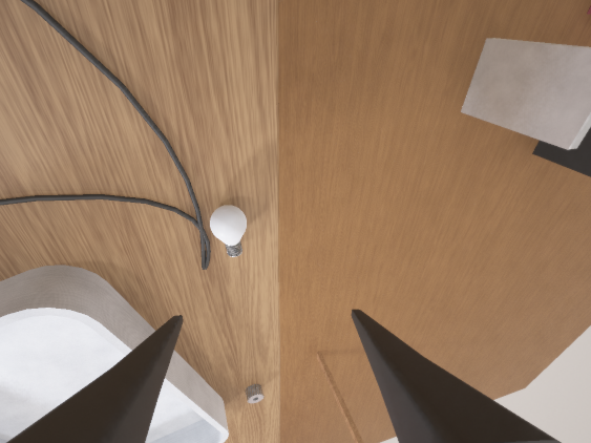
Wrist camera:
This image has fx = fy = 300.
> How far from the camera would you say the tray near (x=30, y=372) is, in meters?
0.228m.
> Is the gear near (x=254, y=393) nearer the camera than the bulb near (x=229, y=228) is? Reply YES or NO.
NO.
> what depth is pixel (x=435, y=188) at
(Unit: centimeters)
160.0cm.
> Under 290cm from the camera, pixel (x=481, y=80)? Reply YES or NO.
YES.
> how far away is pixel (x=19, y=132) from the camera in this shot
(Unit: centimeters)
14.8cm.
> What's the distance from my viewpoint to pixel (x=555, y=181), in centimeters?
192.5cm.
